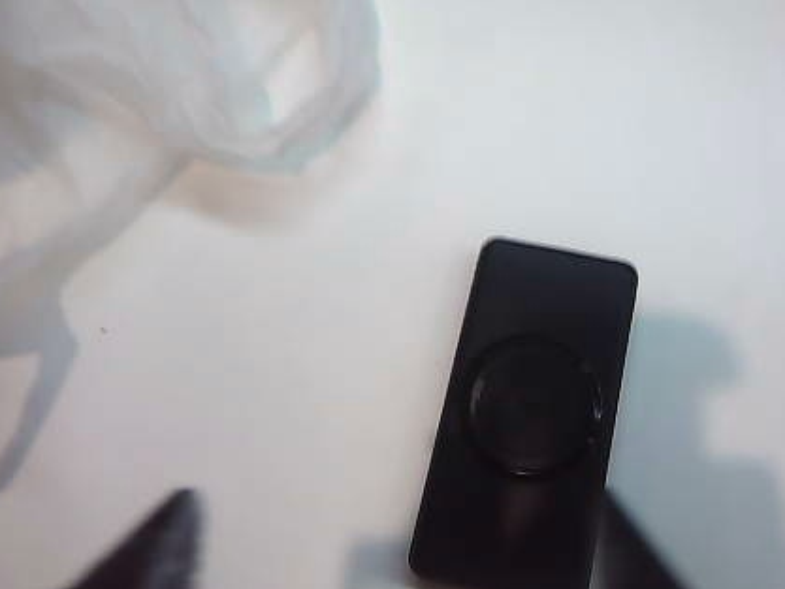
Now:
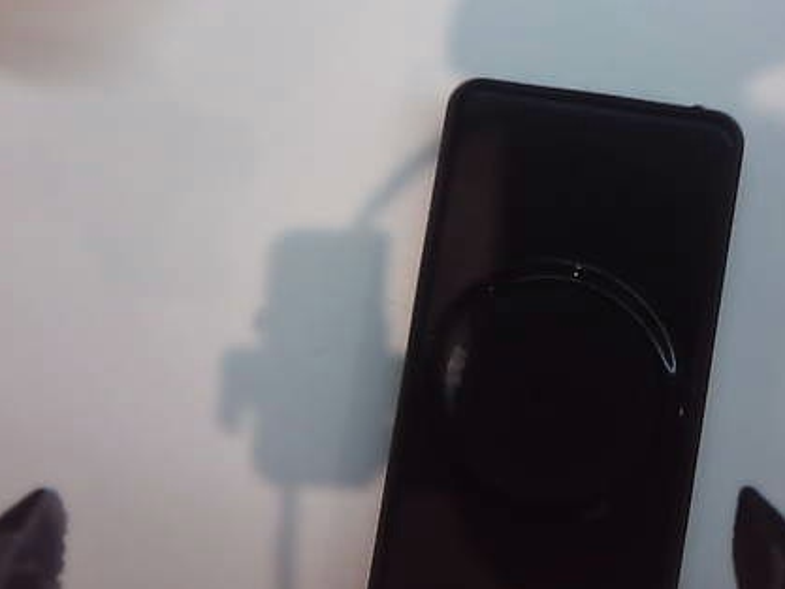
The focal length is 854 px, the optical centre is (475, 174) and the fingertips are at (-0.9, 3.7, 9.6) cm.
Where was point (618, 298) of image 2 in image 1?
[570, 356]
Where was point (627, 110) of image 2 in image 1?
[577, 257]
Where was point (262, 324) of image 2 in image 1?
[368, 380]
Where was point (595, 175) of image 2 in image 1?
[558, 289]
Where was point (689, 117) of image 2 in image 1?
[609, 262]
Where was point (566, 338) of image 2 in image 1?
[539, 375]
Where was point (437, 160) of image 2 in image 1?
[473, 278]
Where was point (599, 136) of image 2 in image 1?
[561, 268]
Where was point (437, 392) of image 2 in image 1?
[466, 403]
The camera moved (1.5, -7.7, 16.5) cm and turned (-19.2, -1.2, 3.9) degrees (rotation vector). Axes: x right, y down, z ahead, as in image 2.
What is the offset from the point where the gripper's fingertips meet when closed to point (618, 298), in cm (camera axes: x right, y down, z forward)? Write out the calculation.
In image 1: (570, 356)
Lens distortion: small
Corrected for the turn = (570, 356) rotated by (19.2, 1.2, -3.9) degrees = (589, 59)
Disparity in y = 59 − 298 = -239 px
Pixels from centre = 59 − 174 = -115 px
Depth = (focal length × move down − pixels from centre × move ahead) ÷ disparity = (854 × (-7.7) − (-115) × 16.5) ÷ (-239) = (-6575.8 − (-1897.5)) ÷ (-239) = -4678.3 ÷ (-239) = 19.6 cm
Right of the camera = (x − centre x) × depth ÷ focal length = (618 − 475) × 19.6 ÷ 854 = 3.3 cm
Down from the camera = (y − centre y) × depth ÷ focal length = (298 − 174) × 19.6 ÷ 854 = 2.8 cm
Offset = (right, down, depth) − fingertips = (3.3, 2.8, 19.6) − (-0.9, 3.7, 9.6) = (4.2, -0.9, 10.0) cm
Between the fingers? no
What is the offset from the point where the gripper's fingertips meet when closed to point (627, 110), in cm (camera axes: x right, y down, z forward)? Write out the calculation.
In image 1: (577, 257)
Lens distortion: small
Corrected for the turn = (577, 257) rotated by (19.2, 1.2, -3.9) degrees = (594, -41)
Disparity in y = -41 − 110 = -151 px
Pixels from centre = -41 − 174 = -215 px
Depth = (focal length × move down − pixels from centre × move ahead) ÷ disparity = (854 × (-7.7) − (-215) × 16.5) ÷ (-151) = (-6575.8 − (-3547.5)) ÷ (-151) = -3028.3 ÷ (-151) = 20.1 cm
Right of the camera = (x − centre x) × depth ÷ focal length = (627 − 475) × 20.1 ÷ 854 = 3.6 cm
Down from the camera = (y − centre y) × depth ÷ focal length = (110 − 174) × 20.1 ÷ 854 = -1.5 cm
Offset = (right, down, depth) − fingertips = (3.6, -1.5, 20.1) − (-0.9, 3.7, 9.6) = (4.5, -5.2, 10.5) cm
Between the fingers? no
